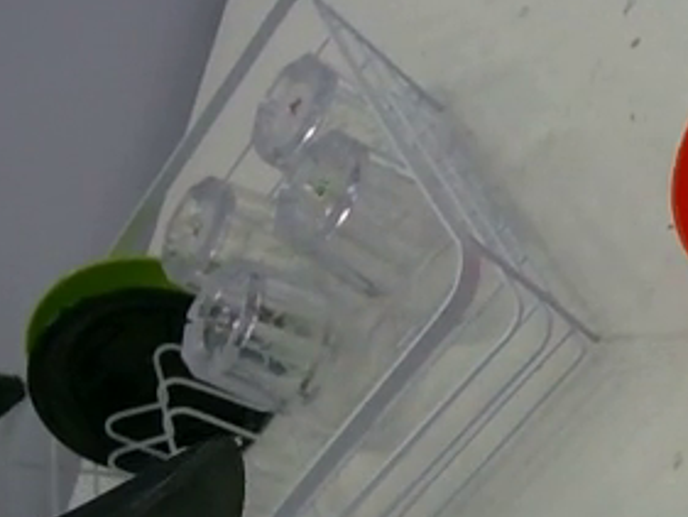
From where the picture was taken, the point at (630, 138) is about 482 millimetres away.
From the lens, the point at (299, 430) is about 634 millimetres away.
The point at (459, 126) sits 611 millimetres from the camera.
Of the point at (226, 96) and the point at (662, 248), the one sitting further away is the point at (226, 96).
